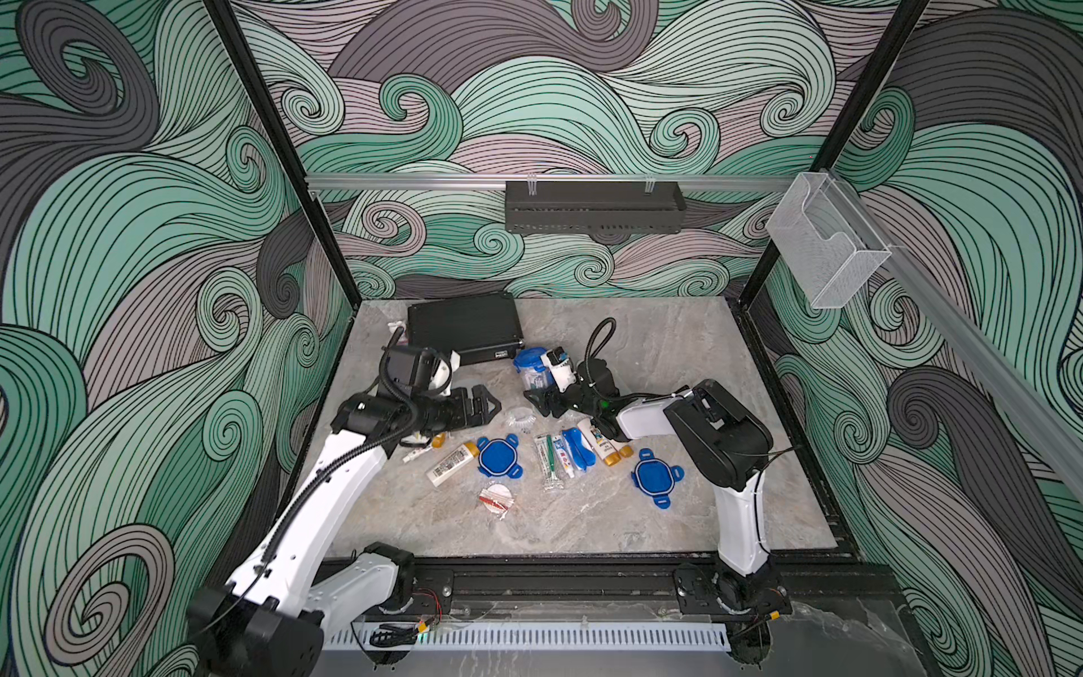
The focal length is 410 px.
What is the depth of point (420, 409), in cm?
60.6
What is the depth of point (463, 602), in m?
0.741
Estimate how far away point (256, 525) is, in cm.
83.3
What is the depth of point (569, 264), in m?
1.187
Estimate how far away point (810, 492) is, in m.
0.873
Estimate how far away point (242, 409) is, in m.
0.800
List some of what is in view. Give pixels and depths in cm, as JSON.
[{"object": "white tube orange cap", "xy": [470, 451], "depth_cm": 91.0}, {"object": "white perforated cable duct", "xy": [664, 633], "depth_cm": 71.4}, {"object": "round red white packet", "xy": [497, 498], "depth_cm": 85.9}, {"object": "blue toothbrush packet", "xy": [581, 455], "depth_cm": 92.1}]
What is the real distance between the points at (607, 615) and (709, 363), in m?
0.653
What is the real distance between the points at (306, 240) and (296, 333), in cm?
23.6
